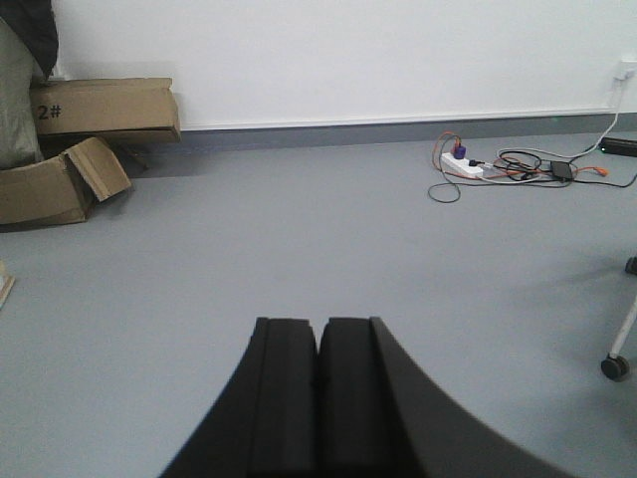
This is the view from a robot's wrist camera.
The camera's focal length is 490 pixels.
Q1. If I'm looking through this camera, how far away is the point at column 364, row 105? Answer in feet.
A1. 7.6 ft.

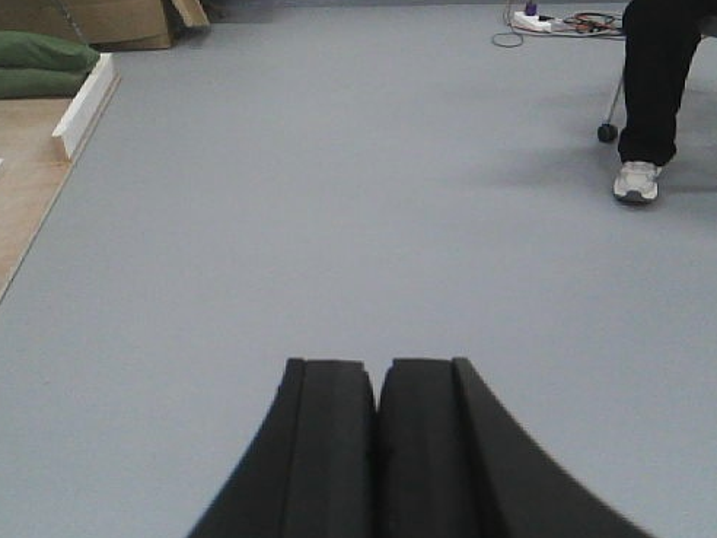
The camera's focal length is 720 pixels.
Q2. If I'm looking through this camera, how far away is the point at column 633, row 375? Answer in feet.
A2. 4.6 ft.

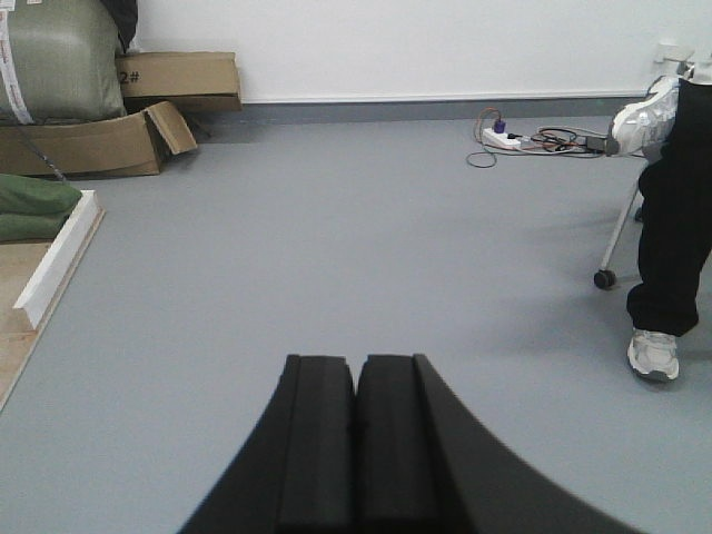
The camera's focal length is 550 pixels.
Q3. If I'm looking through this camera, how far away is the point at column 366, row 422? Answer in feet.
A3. 0.4 ft.

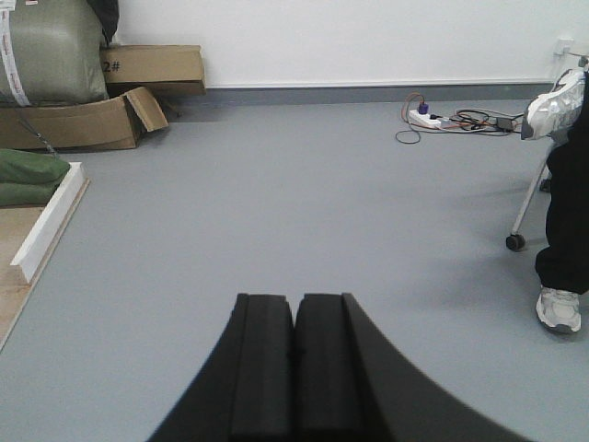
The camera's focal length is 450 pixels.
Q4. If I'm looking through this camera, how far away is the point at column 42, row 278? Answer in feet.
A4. 4.8 ft.

